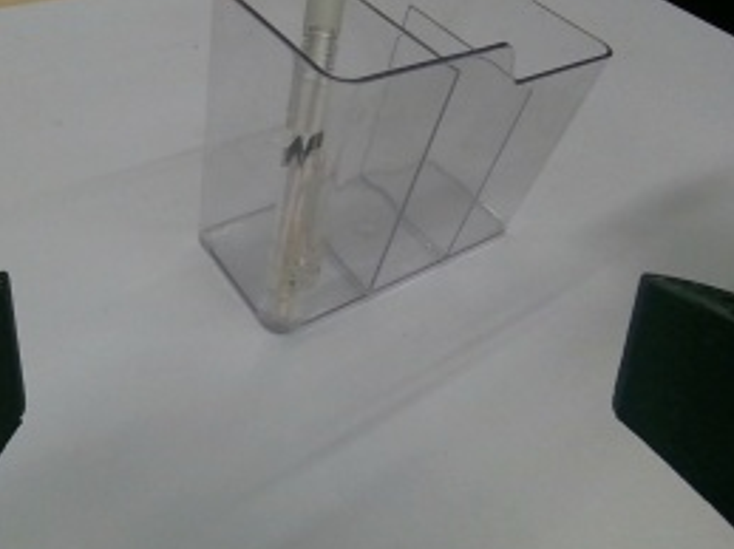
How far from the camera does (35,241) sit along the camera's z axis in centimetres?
21.7

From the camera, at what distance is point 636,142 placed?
14.34 inches

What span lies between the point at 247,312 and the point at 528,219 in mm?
143

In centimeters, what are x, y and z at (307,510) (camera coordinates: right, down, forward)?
(-1.8, 6.9, 17.8)

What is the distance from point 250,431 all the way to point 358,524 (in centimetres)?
4.3

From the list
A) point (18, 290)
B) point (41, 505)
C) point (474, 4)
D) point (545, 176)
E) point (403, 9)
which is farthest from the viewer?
point (545, 176)

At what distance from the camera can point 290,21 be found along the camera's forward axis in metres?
0.193

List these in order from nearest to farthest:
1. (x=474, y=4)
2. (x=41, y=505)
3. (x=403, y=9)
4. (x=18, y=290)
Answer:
1. (x=41, y=505)
2. (x=18, y=290)
3. (x=403, y=9)
4. (x=474, y=4)

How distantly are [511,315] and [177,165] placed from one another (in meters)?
0.153

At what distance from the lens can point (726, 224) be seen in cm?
33.0

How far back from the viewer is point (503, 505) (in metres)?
0.196

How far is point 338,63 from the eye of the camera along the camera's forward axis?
0.220 metres

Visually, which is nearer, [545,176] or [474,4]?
[474,4]

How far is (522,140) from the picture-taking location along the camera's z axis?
0.224 metres

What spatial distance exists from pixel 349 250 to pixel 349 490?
7.6cm

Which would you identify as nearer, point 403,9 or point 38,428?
point 38,428

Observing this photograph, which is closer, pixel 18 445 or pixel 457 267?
pixel 18 445

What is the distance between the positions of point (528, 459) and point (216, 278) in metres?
0.125

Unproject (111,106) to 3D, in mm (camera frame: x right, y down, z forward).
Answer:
(-121, -80, 279)

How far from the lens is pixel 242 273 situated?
21.8 centimetres

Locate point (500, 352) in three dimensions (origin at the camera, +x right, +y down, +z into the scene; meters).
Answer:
(0.048, 0.029, 0.237)

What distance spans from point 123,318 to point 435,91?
0.126 metres

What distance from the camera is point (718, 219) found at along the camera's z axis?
1.086 ft
